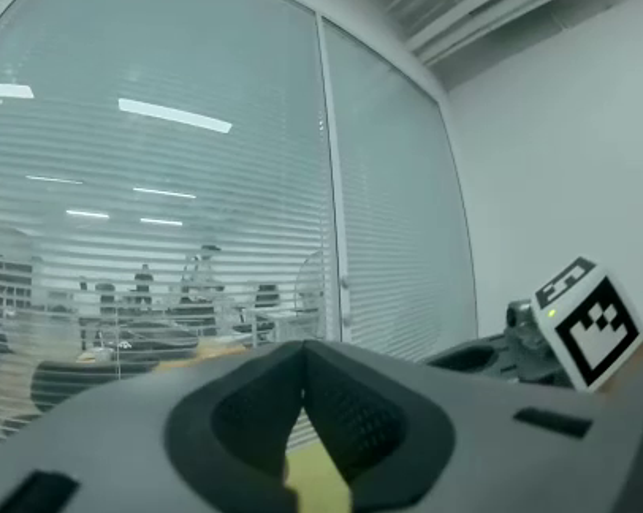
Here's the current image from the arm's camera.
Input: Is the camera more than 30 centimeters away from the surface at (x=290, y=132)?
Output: yes
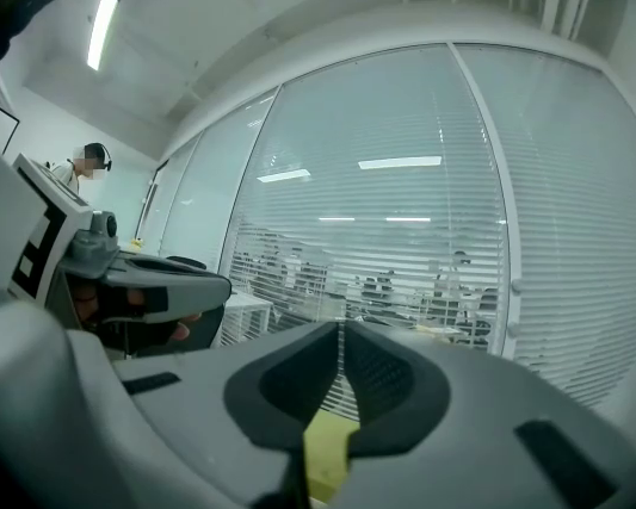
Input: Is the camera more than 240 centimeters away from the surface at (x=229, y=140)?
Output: no
